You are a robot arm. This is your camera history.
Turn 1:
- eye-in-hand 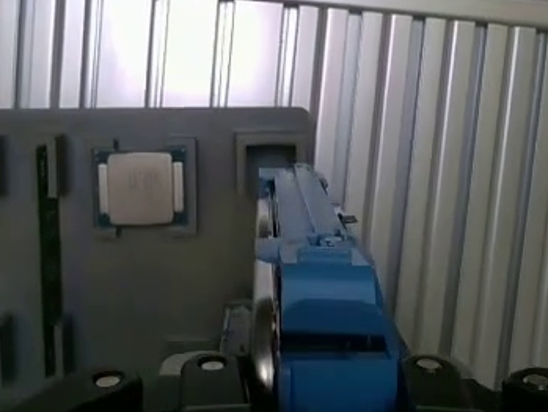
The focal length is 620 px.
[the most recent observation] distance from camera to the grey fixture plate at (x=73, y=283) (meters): 0.380
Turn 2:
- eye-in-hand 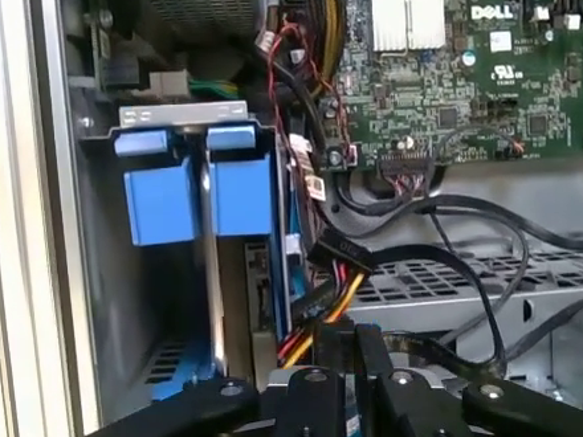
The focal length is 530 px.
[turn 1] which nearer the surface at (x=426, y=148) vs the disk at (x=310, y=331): disk at (x=310, y=331)
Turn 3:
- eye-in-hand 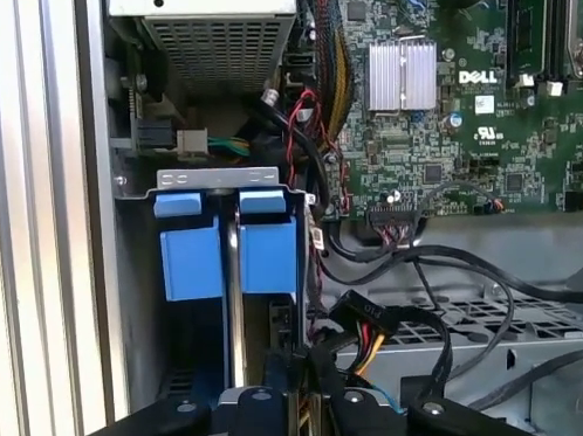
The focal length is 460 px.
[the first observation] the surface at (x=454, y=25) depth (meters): 0.378
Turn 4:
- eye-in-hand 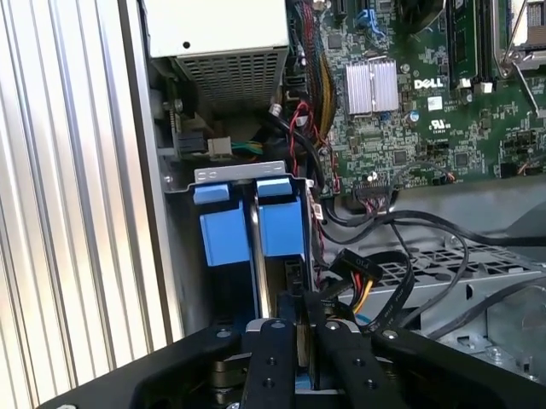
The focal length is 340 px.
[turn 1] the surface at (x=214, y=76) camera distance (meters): 0.371
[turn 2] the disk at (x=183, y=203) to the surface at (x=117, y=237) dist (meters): 0.049
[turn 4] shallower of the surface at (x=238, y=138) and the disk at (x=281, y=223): disk at (x=281, y=223)
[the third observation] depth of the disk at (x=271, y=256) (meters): 0.173
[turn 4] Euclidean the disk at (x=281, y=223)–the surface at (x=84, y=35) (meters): 0.273
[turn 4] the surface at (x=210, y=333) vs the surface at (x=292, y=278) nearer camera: surface at (x=210, y=333)
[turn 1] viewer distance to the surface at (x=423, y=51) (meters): 0.379
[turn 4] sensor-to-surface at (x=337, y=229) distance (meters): 0.321
